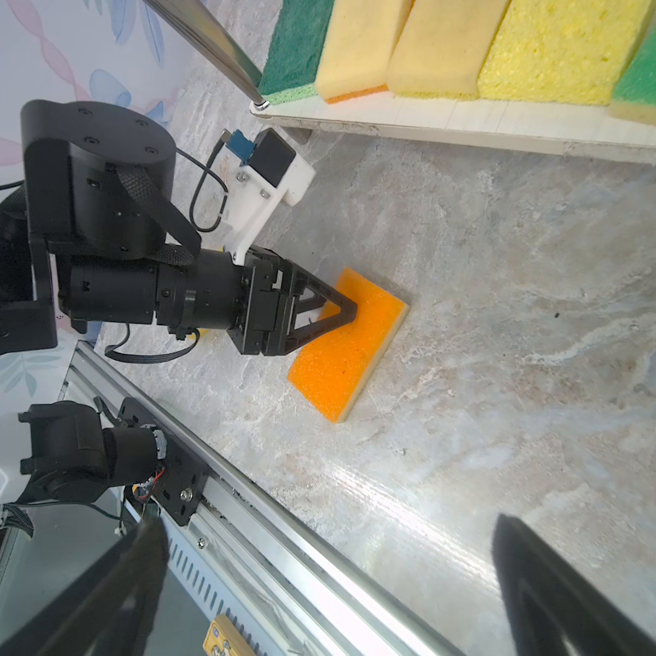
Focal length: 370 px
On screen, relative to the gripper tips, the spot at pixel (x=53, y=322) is higher.
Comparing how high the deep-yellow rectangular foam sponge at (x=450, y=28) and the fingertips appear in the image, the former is higher.
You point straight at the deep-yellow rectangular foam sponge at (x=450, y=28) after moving 8.5 cm right and 14.5 cm up.
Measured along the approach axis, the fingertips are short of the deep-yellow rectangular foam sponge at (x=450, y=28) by 24.1 cm.
